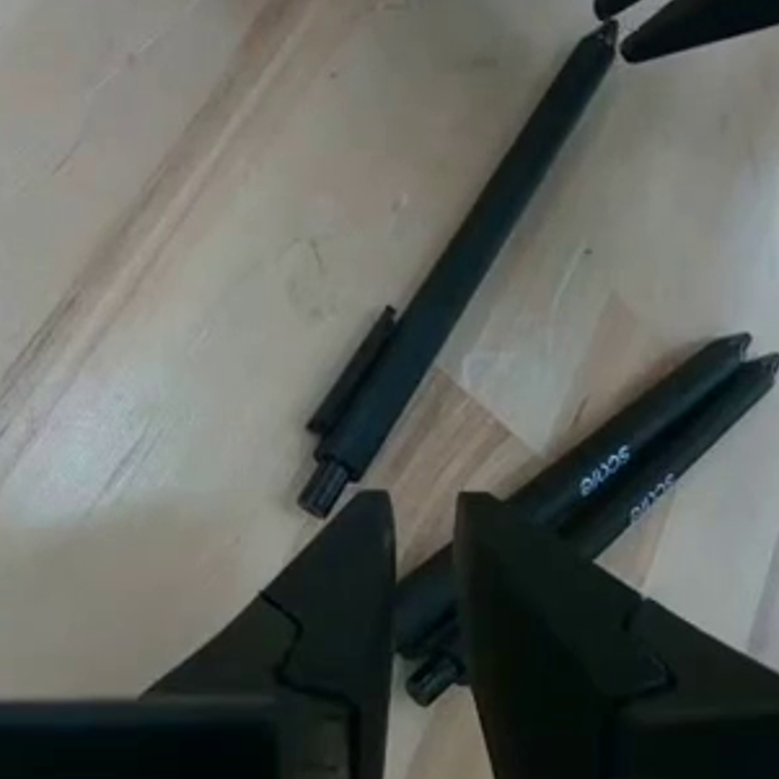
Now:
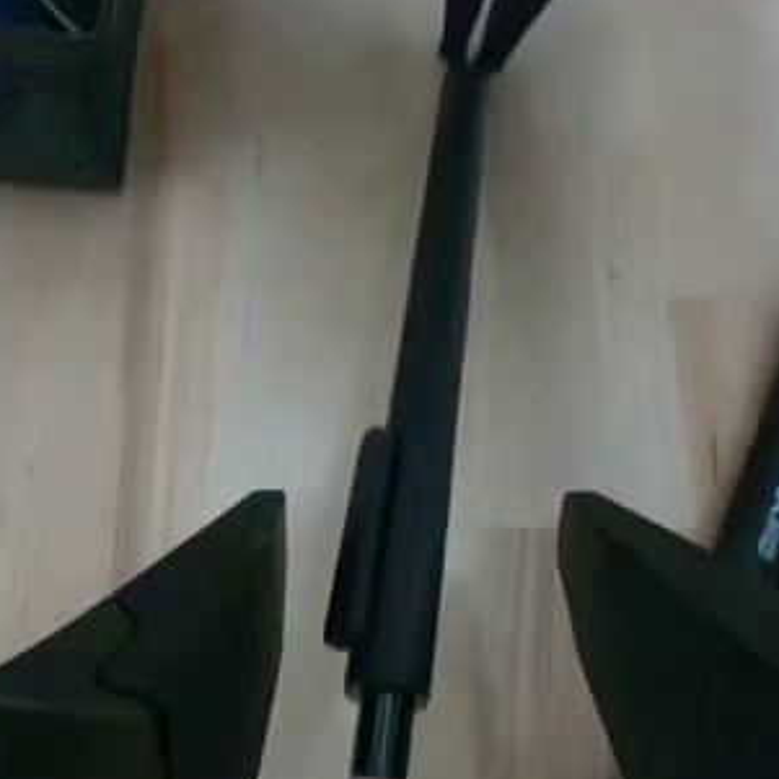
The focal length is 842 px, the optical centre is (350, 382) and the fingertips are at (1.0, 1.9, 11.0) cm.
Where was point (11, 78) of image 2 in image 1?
out of view
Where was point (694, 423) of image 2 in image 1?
[580, 384]
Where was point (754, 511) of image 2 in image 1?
[591, 457]
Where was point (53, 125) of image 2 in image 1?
out of view
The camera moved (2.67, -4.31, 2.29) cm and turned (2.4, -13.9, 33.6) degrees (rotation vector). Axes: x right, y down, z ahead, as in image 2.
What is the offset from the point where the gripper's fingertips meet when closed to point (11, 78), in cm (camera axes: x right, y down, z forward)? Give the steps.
Same point in image 1: out of view, so can't triangulate
Estimated depth: about 12.7 cm
Right of the camera = (x - centre x) * depth / focal length = (11 - 350) * 12.7 / 842 = -5.1 cm
Down from the camera = (y - centre y) * depth / focal length = (78 - 382) * 12.7 / 842 = -4.6 cm
From the fingertips = (right, down, depth) - fingertips = (-5.1, -4.6, 12.7) - (1.0, 1.9, 11.0) = (-6.1, -6.5, 1.7) cm
Would the fingertips close on that exact spot? no
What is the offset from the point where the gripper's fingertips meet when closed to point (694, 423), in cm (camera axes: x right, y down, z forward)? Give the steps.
Same point in image 1: (580, 384)
Lens distortion: small
Without the rotation = (580, 384) rotated by (-2.4, 13.9, -33.6) degrees = (775, 217)
Disparity in y = 217 - 423 = -206 px
Pixels from centre = 217 - 382 = -165 px
Depth = (focal length * move down - pixels from centre * move ahead) / disparity = (842 * (-4.31) - (-165) * 2.29) / (-206) = (-3629.02 - (-377.85)) / (-206) = -3251.17 / (-206) = 15.8 cm
Right of the camera = (x - centre x) * depth / focal length = (694 - 350) * 15.8 / 842 = 6.5 cm
Down from the camera = (y - centre y) * depth / focal length = (423 - 382) * 15.8 / 842 = 0.8 cm
From the fingertips = (right, down, depth) - fingertips = (6.5, 0.8, 15.8) - (1.0, 1.9, 11.0) = (5.5, -1.1, 4.8) cm
Would the fingertips close on that exact spot? no
